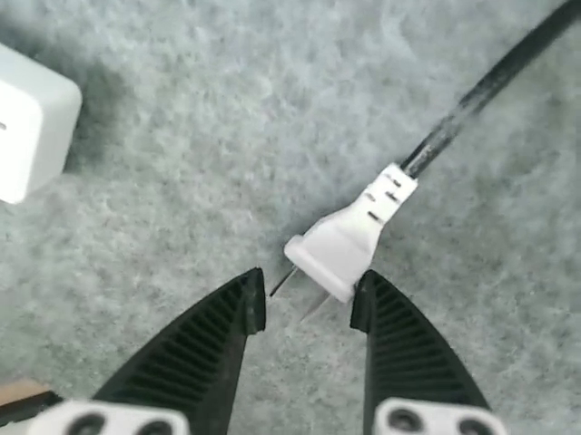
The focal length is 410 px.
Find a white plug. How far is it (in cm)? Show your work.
Location: (333, 253)
Edges: (313, 278), (400, 170)
Size in pixels = √((400 − 313)² + (278 − 170)²) = 139 px
Real size ≈ 3.9 cm
Distance from the camera = focal length × real size ÷ size in pixels = 410 × 3.9 ÷ 139 = 11.5 cm
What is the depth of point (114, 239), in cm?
12.6
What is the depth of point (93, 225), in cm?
12.4
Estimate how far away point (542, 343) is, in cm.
14.3
